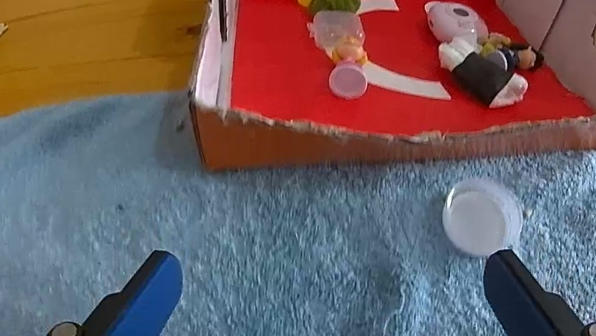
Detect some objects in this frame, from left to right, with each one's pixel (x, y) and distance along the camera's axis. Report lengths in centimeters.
- clear plastic container: [329, 29], 24.5 cm
- pink bottle cap: [348, 80], 20.7 cm
- small doll: [350, 49], 22.5 cm
- pink plastic toy: [447, 22], 26.5 cm
- clear plastic lid: [482, 218], 17.6 cm
- small doll: [524, 57], 25.6 cm

